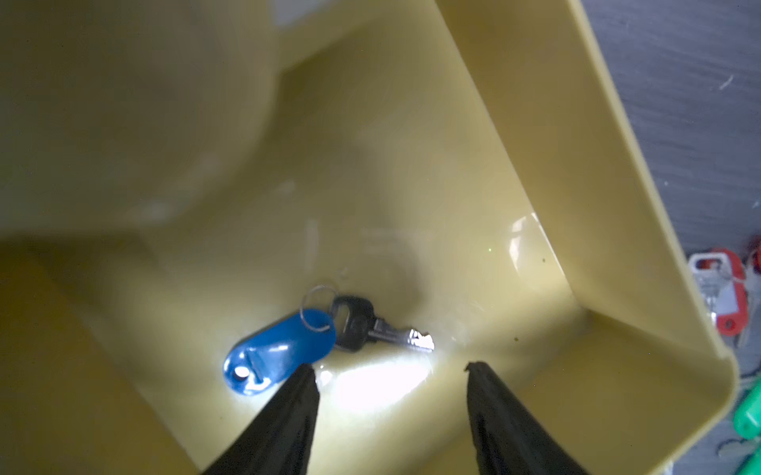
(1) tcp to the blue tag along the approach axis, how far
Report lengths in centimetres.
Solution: 1.5 cm
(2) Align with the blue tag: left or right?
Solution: left
